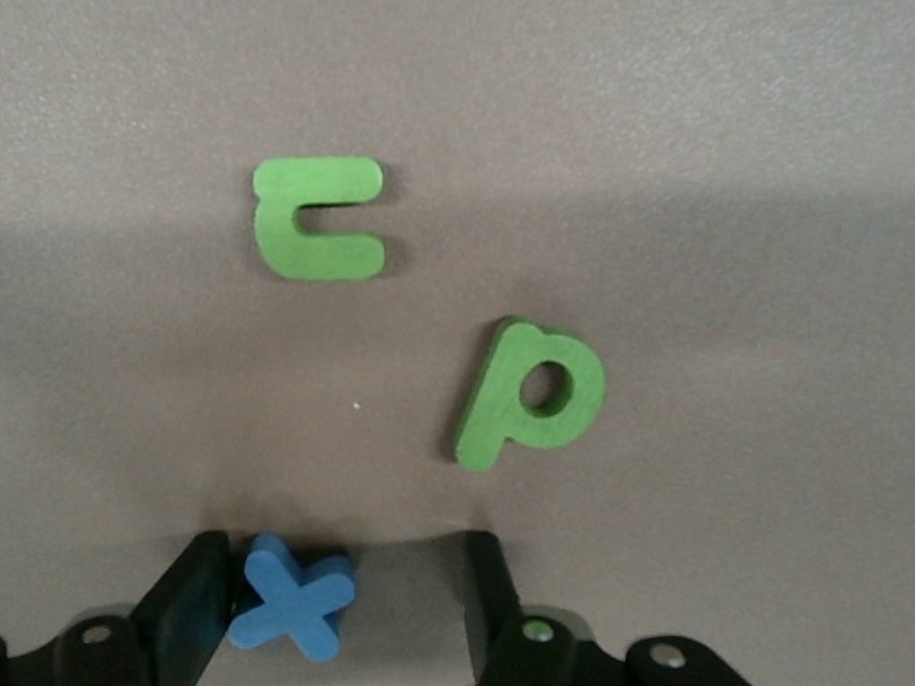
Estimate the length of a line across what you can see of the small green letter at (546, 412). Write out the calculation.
Real size ≈ 2.4 cm
Opposite edges: (477, 386), (587, 428)
Size in the image = sqrt((587 - 477)^2 + (428 - 386)^2) = 118 px
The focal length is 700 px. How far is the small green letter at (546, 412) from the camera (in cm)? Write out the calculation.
Depth = focal length * real size / size in the image = 700 * 2.4 / 118 = 14.2 cm
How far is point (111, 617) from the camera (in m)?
0.117
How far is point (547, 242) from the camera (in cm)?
13.7
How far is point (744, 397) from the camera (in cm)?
14.4
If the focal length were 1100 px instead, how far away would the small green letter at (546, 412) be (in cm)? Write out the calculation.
Depth = focal length * real size / size in the image = 1100 * 2.4 / 118 = 22.4 cm
